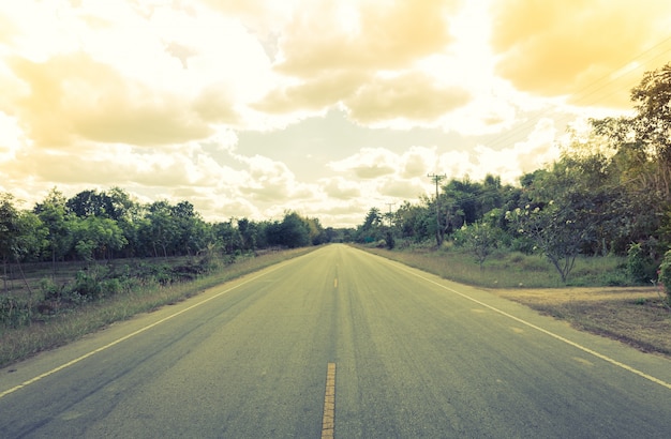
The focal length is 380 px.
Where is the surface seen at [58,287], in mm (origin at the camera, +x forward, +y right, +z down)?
(18250, -13456, 3306)

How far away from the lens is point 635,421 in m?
3.85

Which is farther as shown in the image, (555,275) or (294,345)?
(555,275)

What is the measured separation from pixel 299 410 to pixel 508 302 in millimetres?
9695

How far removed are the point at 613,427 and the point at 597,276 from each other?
54.7 ft

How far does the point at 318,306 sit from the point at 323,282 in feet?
22.0

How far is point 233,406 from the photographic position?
4324 mm

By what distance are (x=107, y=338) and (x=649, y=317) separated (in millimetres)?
12794

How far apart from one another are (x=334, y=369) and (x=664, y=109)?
56.7 feet

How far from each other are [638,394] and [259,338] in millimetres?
5948

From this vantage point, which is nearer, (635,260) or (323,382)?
(323,382)

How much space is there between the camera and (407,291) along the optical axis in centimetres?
1404

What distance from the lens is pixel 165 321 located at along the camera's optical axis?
980cm

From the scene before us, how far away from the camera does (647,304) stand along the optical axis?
10953mm

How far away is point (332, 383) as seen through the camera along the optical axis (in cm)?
494

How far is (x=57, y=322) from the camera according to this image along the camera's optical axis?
35.7ft

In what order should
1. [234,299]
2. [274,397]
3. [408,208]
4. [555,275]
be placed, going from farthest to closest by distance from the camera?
[408,208], [555,275], [234,299], [274,397]

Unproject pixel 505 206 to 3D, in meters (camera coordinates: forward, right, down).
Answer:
(44.94, 20.32, -1.60)

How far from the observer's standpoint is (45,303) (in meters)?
15.5

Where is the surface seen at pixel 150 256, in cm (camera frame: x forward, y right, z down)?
(7394, -3638, 728)

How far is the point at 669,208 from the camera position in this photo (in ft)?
43.1

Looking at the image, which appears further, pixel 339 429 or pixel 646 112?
pixel 646 112

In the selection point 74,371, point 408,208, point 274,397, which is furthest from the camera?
point 408,208
